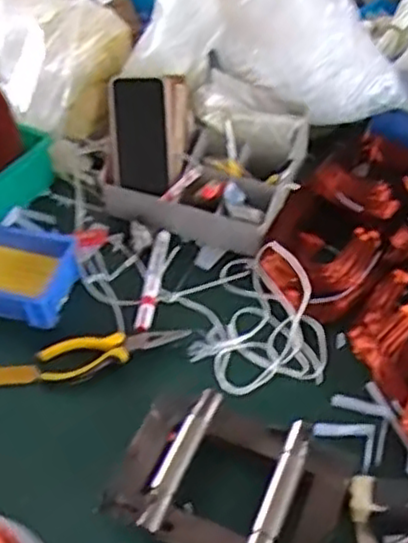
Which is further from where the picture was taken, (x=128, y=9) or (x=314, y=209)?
(x=128, y=9)

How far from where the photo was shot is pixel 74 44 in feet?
2.897

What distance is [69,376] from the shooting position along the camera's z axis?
29.97 inches

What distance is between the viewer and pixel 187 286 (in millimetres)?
834

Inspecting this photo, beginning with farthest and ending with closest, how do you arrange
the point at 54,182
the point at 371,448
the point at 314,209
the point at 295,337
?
the point at 54,182
the point at 314,209
the point at 295,337
the point at 371,448

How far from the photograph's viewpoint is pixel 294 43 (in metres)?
0.833

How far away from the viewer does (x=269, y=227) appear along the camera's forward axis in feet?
2.707

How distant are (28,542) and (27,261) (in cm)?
43.4

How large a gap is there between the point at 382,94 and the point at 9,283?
527mm

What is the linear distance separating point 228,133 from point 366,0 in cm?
50.9

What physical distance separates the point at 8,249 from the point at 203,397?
0.324m

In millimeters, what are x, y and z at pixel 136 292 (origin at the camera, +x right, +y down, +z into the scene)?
(-78, 24, 834)

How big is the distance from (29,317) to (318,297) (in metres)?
0.323

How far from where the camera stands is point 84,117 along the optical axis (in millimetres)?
954

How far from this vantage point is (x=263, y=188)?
2.689 feet

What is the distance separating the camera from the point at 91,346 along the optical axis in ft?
2.554

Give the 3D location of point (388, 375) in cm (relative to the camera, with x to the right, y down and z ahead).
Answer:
(19.3, 10.8, 72.6)

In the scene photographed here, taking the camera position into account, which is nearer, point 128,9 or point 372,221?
point 372,221

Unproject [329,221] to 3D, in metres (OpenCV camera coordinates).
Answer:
(0.154, -0.062, 0.847)

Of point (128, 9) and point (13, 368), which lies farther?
point (128, 9)

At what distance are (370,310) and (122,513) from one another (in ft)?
1.083

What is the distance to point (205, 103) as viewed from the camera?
843mm

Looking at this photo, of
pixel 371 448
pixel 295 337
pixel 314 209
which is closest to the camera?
pixel 371 448
